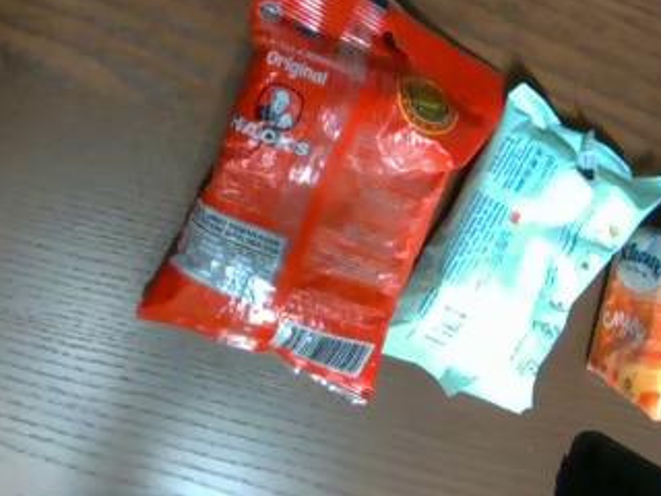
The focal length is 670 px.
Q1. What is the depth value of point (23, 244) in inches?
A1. 11.1 inches

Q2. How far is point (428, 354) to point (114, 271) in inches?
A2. 5.7 inches

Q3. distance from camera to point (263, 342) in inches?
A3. 11.0 inches

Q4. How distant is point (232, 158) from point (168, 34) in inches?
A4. 2.5 inches

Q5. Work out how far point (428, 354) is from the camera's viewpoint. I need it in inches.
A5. 12.1 inches

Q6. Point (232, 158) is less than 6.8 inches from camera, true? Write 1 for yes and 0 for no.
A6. 0

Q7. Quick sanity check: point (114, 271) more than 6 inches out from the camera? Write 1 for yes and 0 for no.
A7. 1

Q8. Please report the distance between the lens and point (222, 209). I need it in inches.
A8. 10.3 inches

